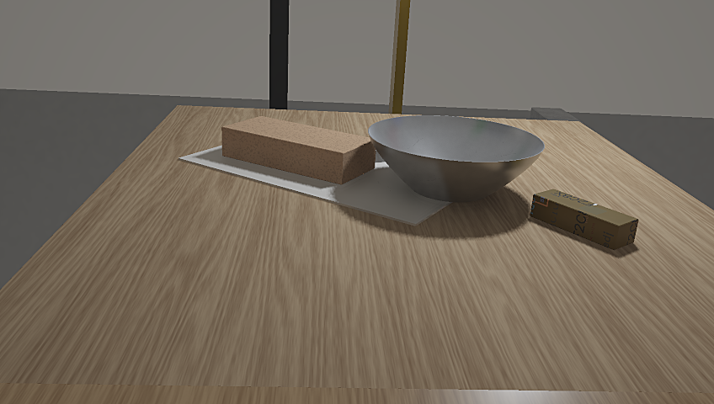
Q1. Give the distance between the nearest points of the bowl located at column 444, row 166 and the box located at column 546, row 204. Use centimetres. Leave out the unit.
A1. 3

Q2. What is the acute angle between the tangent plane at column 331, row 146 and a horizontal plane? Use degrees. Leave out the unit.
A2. 2

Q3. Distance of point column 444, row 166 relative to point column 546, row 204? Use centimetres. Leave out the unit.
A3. 15

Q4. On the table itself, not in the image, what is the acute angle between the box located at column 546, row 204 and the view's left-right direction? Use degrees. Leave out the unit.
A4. 52

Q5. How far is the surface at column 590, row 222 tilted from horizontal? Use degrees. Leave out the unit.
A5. 90

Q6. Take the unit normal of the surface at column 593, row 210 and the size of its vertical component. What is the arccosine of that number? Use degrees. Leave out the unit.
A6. 1

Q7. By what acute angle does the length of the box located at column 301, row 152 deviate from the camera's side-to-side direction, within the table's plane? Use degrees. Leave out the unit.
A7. 30

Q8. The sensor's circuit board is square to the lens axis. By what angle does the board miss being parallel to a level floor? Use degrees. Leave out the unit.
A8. 69

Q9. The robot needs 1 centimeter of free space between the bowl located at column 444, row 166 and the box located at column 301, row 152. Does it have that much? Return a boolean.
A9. true

